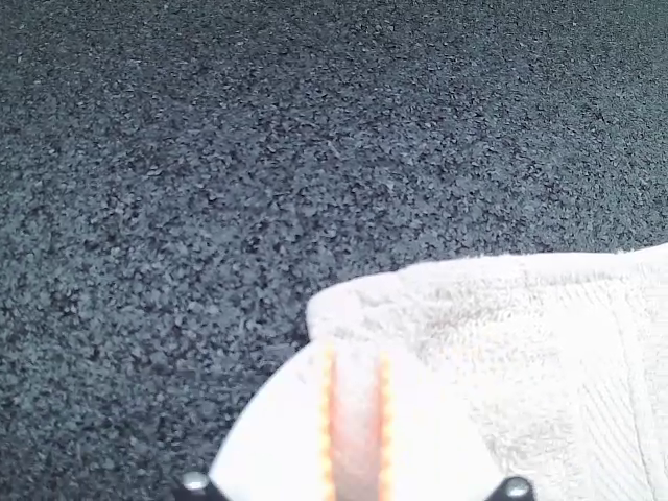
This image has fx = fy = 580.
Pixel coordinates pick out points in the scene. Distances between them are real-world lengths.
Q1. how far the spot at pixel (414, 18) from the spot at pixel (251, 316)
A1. 112mm

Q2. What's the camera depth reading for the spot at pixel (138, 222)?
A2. 124mm

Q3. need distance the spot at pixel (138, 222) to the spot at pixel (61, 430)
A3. 52mm

